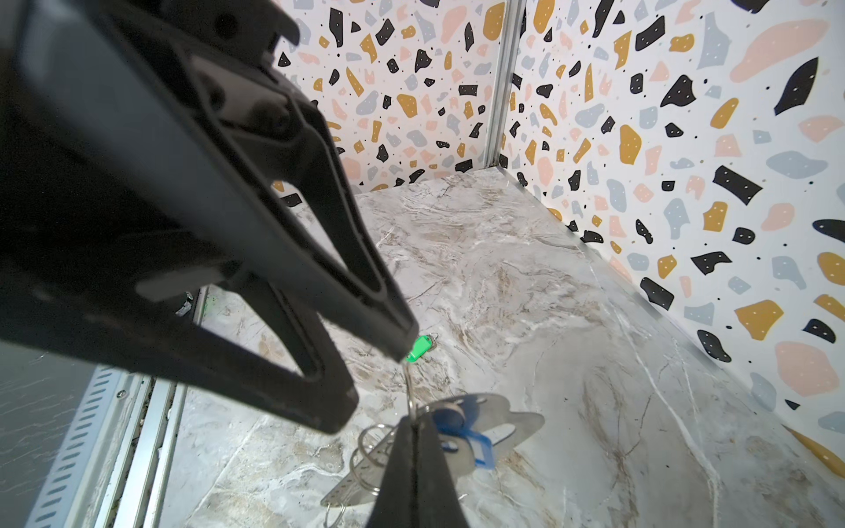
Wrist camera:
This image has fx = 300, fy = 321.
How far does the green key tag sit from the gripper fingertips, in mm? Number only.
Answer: 357
